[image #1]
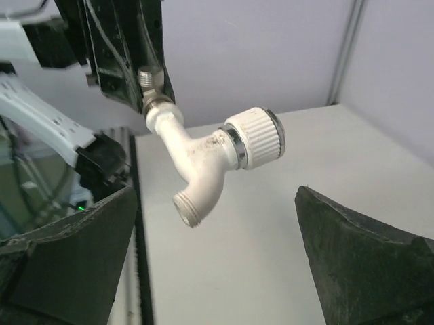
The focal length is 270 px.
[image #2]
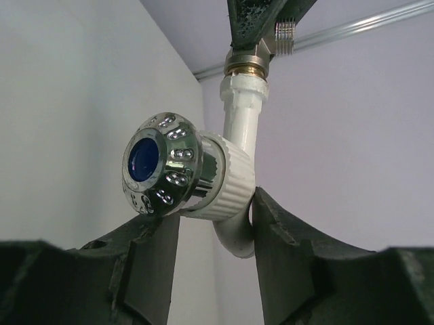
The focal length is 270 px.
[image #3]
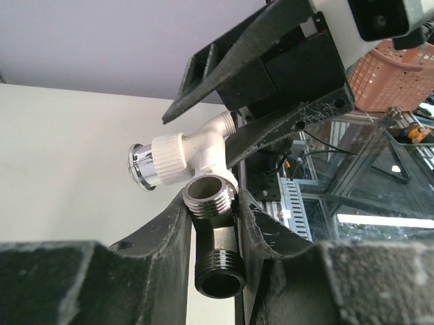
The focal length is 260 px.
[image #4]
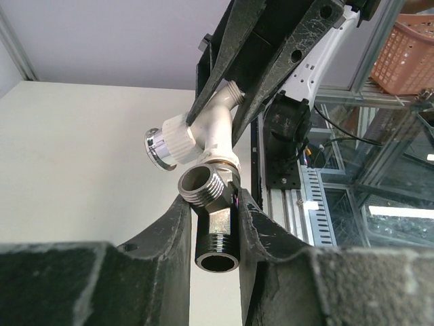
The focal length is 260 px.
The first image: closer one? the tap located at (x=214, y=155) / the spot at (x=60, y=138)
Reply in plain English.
The tap located at (x=214, y=155) is closer to the camera.
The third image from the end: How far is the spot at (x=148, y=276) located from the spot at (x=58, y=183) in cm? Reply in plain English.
roughly 31.5 centimeters
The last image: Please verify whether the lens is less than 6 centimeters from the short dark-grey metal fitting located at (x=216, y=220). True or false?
False
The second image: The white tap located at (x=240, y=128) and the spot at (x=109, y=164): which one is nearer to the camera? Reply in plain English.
Closer: the white tap located at (x=240, y=128)
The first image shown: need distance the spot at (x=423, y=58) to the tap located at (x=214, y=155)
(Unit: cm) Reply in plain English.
About 73.2 centimeters, straight-line.
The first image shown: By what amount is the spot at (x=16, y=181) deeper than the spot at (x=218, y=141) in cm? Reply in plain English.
About 48.6 centimeters.
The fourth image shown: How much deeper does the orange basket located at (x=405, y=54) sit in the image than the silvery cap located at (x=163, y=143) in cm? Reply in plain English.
Approximately 50.1 centimeters.
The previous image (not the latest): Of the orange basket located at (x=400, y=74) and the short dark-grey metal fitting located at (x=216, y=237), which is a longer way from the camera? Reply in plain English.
Probably the orange basket.
